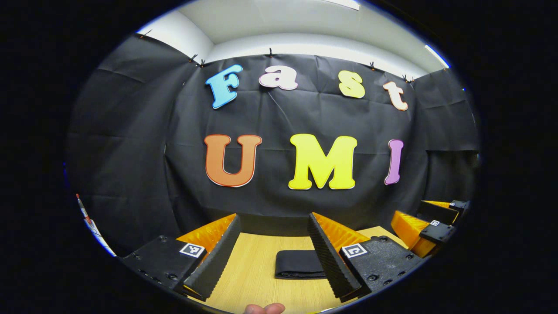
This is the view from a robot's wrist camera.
At what distance from the camera does the point at (x=280, y=192) appear?
Answer:
65.4 cm
Please report the distance between the lens and the point at (x=169, y=175).
Answer:
64.9 cm
Guess how far the point at (x=306, y=126) is from the lens.
Answer:
65.3 cm
Tell me the distance from the camera to the point at (x=379, y=152).
Answer:
63.1 cm
What distance is the point at (x=329, y=66) from the camera at?
Answer:
65.6 cm
I want to know how far the point at (x=306, y=126) is from the point at (x=169, y=175).
Answer:
84.7 cm
Is the separation between the point at (x=260, y=260) and the camera under 21 cm?
Answer:
Nope
